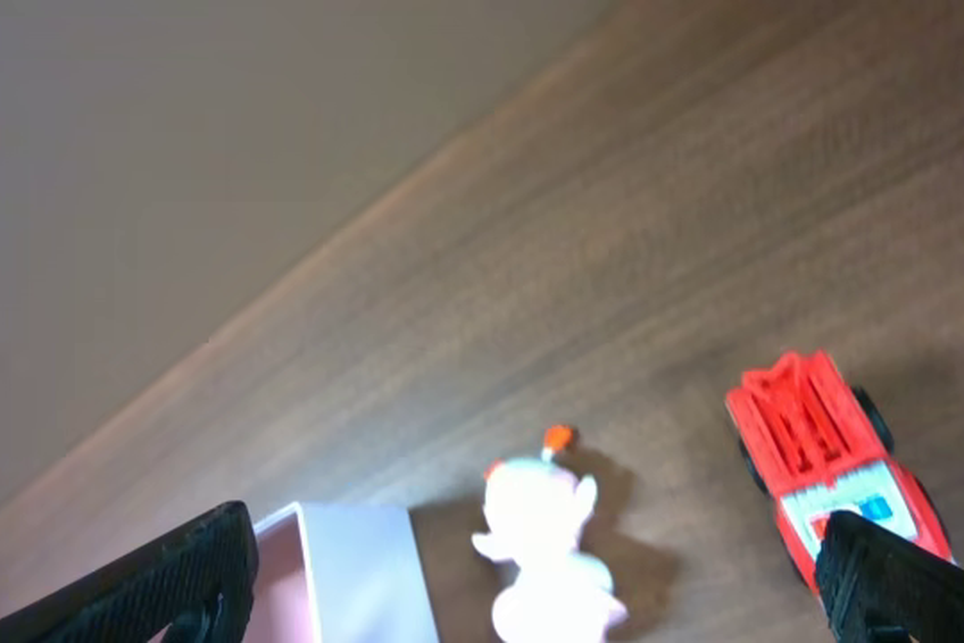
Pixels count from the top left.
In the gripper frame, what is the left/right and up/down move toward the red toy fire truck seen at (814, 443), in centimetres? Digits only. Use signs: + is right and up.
[10.4, -6.6]
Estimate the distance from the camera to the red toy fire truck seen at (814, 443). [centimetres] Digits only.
22.4
